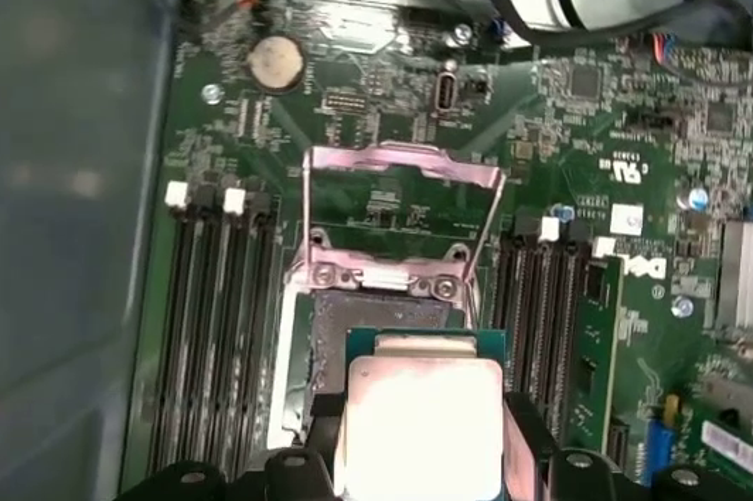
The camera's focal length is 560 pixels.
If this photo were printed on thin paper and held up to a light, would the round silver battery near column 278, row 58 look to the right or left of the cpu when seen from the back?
right
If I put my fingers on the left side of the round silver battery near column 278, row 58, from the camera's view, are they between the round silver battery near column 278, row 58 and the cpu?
no
